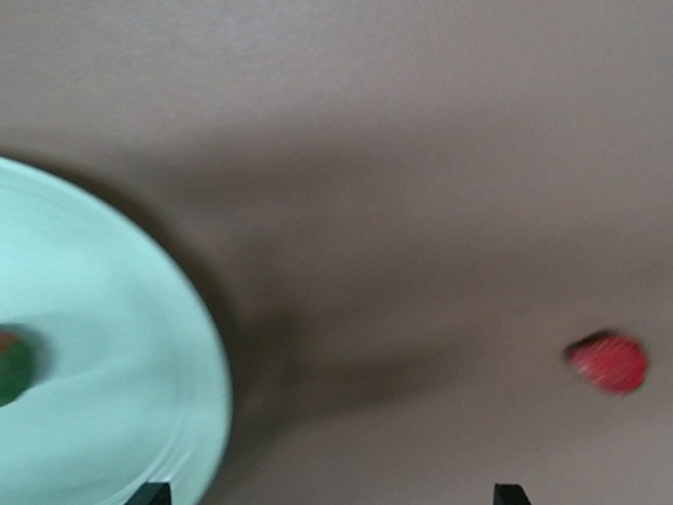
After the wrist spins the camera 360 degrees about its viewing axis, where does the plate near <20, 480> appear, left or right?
left
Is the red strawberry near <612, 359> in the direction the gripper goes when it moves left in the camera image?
no
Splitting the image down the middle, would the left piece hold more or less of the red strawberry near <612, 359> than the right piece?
less
